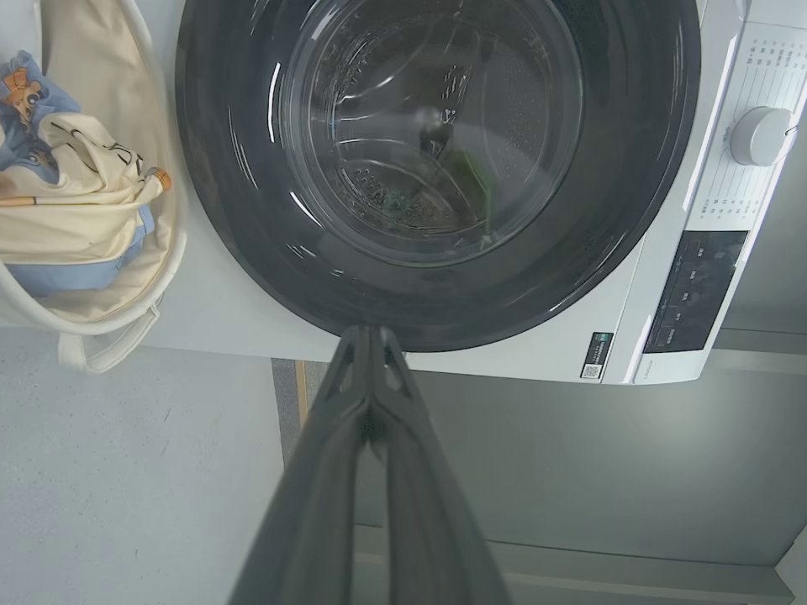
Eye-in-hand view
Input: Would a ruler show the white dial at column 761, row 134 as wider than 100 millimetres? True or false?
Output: false
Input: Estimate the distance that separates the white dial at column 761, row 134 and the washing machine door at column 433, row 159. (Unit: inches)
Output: Roughly 12.8 inches in a straight line.
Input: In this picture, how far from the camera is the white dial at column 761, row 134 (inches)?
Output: Roughly 15.2 inches from the viewpoint.
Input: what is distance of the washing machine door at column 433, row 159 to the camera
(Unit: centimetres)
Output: Depth: 46.8 centimetres.
